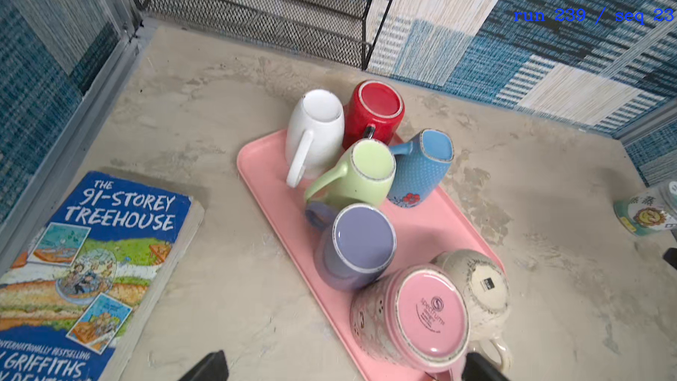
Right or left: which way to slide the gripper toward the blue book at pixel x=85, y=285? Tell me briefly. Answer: Left, that's it.
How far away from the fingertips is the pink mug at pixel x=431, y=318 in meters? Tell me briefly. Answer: About 0.161 meters from the pink mug at pixel x=431, y=318.
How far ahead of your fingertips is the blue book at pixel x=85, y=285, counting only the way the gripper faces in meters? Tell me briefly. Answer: Roughly 0.123 meters ahead of the tips.
